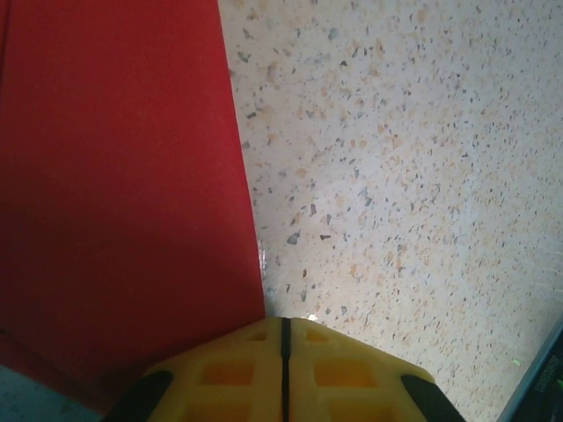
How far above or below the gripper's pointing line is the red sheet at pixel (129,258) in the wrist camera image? Go 34 millimeters up.
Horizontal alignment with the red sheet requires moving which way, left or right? Hmm, left.
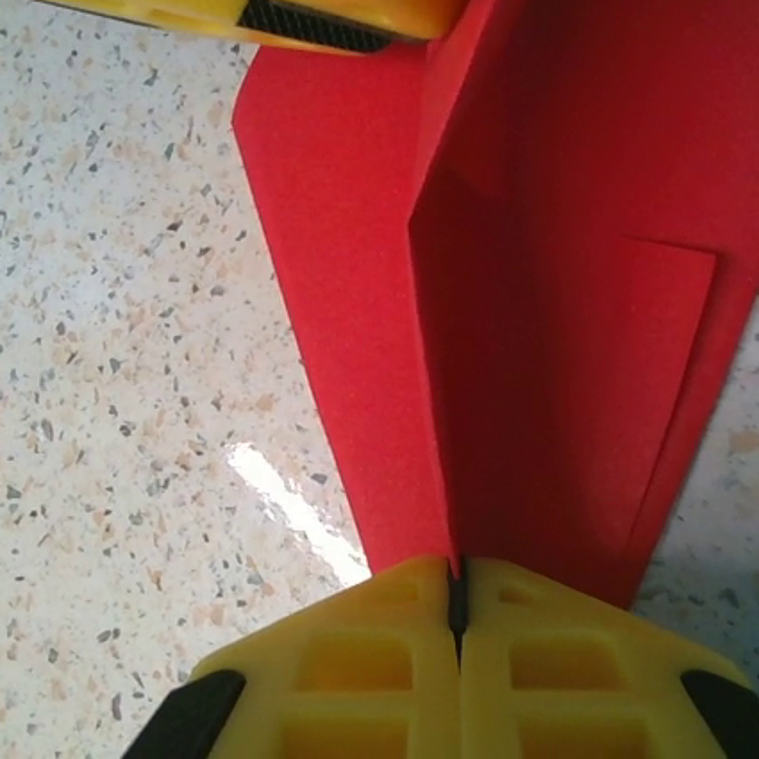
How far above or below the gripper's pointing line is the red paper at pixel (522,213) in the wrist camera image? Go 43 millimeters up.
